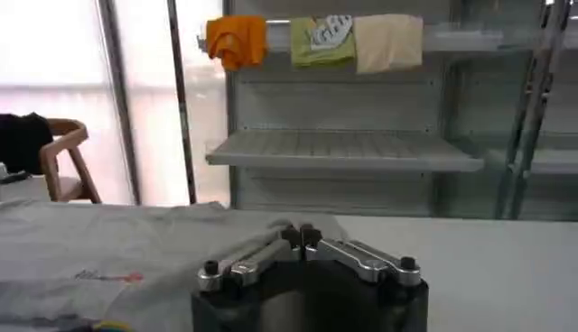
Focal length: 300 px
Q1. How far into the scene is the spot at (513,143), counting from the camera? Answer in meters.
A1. Approximately 0.821 m

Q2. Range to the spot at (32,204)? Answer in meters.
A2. Approximately 0.492 m

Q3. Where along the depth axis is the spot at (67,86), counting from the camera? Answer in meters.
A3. Approximately 1.681 m

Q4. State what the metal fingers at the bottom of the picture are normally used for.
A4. Gripping and picking up objects.

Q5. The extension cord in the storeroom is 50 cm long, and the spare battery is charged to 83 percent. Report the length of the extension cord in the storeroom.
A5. 50 cm.

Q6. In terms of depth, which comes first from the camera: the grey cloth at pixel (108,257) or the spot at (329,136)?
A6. The grey cloth at pixel (108,257)

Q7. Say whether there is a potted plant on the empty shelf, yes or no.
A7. No, there isn't.

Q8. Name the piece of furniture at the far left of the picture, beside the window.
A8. A wooden chair.

